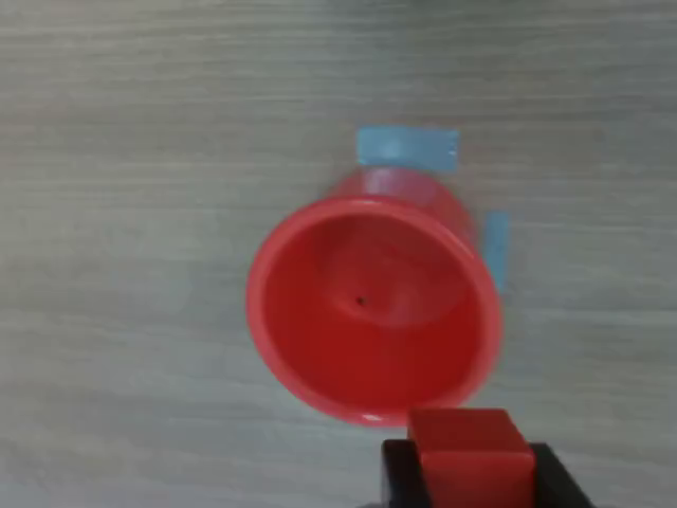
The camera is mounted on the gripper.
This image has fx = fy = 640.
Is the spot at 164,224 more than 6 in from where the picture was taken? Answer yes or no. yes
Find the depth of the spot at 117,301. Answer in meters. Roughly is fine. 0.35
